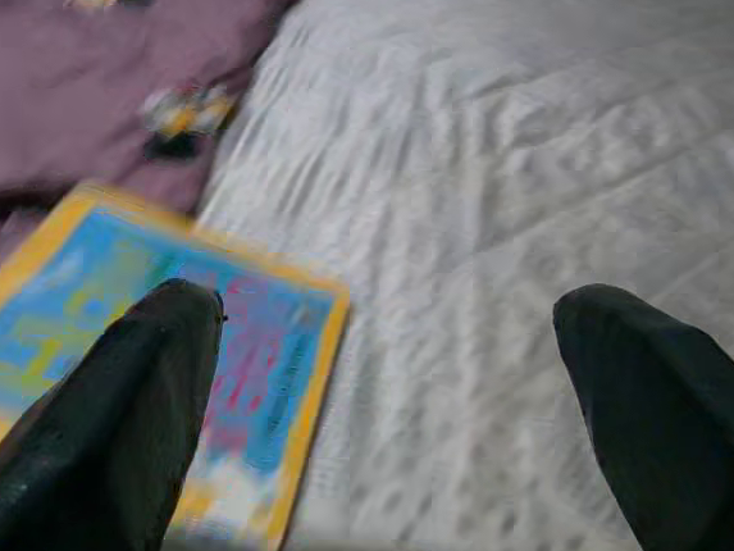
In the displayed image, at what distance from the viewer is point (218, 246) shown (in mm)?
334

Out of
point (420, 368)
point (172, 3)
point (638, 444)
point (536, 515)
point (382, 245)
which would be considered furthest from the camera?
point (172, 3)

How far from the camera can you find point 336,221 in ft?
1.351

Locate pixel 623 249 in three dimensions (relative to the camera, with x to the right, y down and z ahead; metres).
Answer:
(0.199, -0.020, 0.411)

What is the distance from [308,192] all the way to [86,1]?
0.461 m

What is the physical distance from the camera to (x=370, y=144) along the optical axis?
49.4 cm

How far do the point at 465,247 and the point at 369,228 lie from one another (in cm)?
7.5

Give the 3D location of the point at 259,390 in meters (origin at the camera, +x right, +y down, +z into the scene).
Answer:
(-0.058, 0.062, 0.281)

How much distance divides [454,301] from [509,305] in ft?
0.124

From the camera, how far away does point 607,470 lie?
8.9 cm

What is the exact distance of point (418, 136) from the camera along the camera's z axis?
51.0 cm

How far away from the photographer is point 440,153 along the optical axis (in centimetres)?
49.2

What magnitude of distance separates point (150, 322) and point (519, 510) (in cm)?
24.5

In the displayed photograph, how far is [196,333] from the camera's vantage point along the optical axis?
0.084m

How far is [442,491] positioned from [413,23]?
0.651 m

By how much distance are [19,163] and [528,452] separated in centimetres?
41.1

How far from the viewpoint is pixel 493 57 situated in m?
0.664

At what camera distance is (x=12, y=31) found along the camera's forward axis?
0.566m

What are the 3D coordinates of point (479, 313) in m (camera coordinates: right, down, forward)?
(0.075, 0.026, 0.353)

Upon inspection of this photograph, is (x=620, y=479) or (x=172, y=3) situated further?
(x=172, y=3)

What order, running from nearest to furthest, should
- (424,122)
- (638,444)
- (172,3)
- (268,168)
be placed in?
(638,444) < (268,168) < (424,122) < (172,3)

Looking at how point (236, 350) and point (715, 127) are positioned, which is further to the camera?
point (715, 127)
